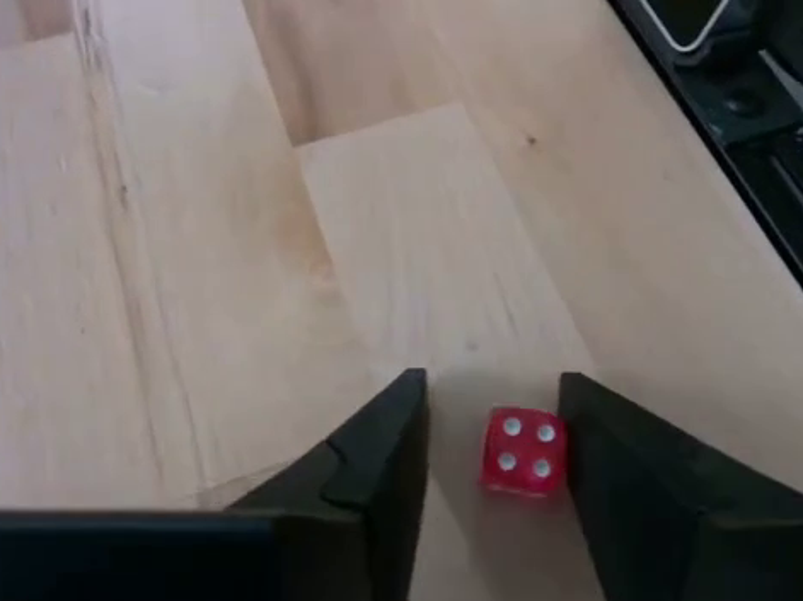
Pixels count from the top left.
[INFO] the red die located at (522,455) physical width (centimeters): 1.5
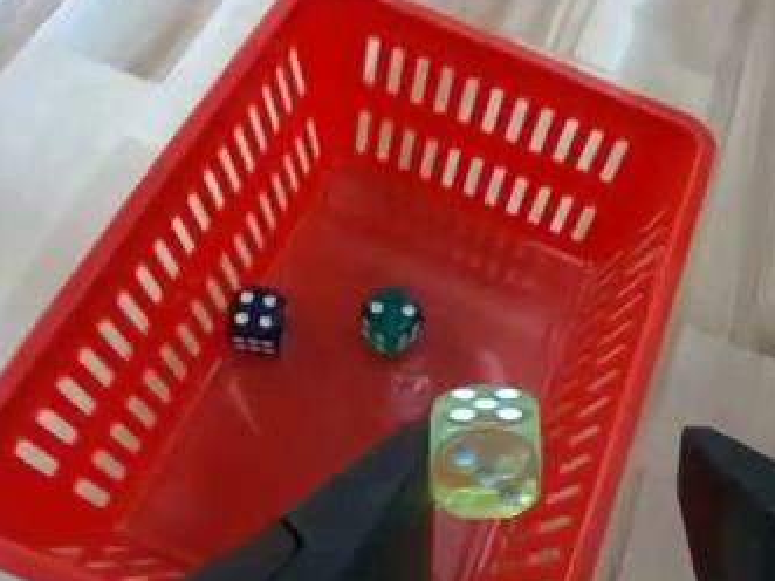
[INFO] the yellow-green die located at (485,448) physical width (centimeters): 1.4
